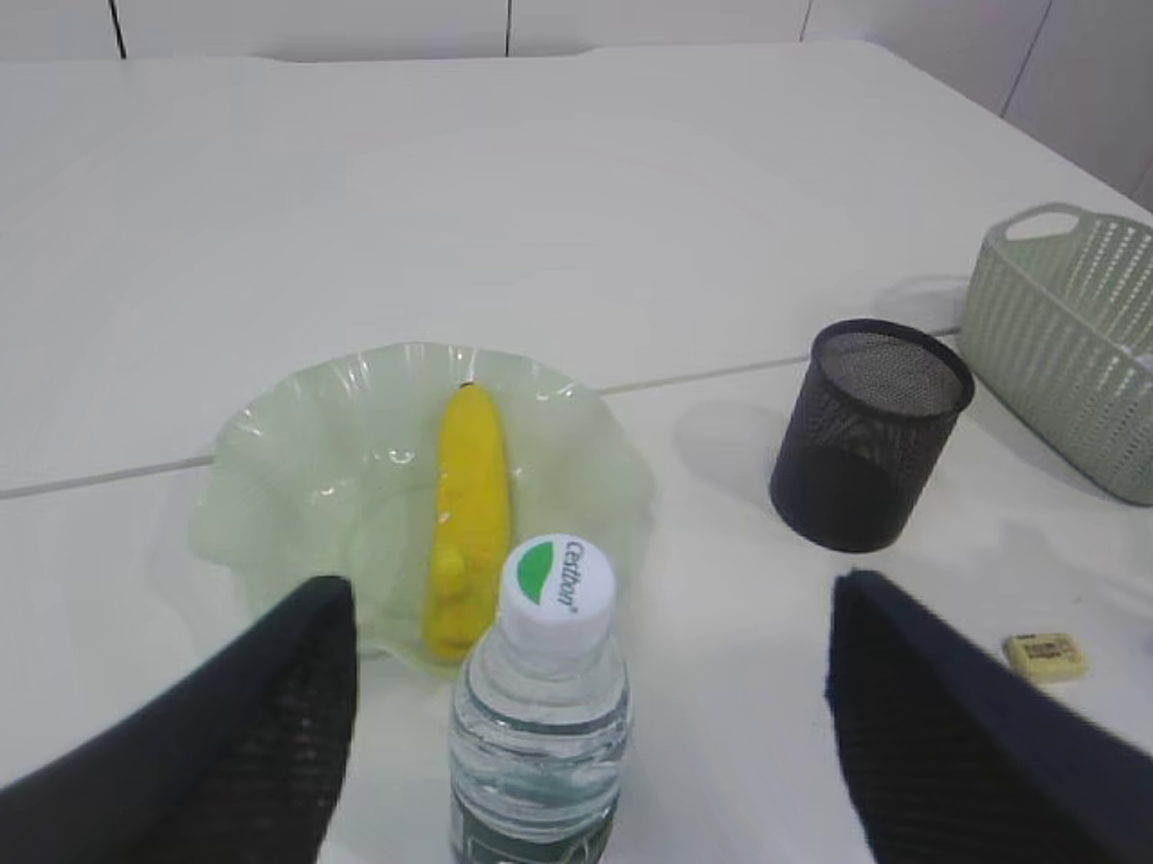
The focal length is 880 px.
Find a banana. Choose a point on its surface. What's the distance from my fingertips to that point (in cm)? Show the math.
Where the fingertips would meet: pixel (596, 634), depth ≈ 12.0 cm
Banana: pixel (474, 513), depth ≈ 43.6 cm
Ahead = object depth - fingertip depth = 43.6 - 12.0 = 31.6 cm
Right of the fingertips ≈ -5.4 cm
Down from the fingertips ≈ 2.4 cm
Straight-line distance = sqrt(ahead^2 + right^2 + down^2) = sqrt(31.6^2 + (-5.4)^2 + 2.4^2) = 32.1 cm
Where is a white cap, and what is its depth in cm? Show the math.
Location: (559, 584)
Edges: (549, 656), (564, 535)
Size in the image = sqrt((564 - 549)^2 + (656 - 535)^2) = 122 px
Real size ≈ 3.3 cm
Depth = focal length * real size / size in the image = 880 * 3.3 / 122 = 23.8 cm
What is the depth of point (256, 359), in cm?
57.1
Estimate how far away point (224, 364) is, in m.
0.565
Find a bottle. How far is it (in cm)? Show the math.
Location: (543, 711)
Edges: (453, 699), (627, 699)
Size in the image = 627 - 453 = 174 px
Real size ≈ 5.4 cm
Depth = focal length * real size / size in the image = 880 * 5.4 / 174 = 27.3 cm
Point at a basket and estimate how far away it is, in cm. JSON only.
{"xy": [1058, 310], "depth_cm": 54.3}
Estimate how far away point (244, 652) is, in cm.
9.6
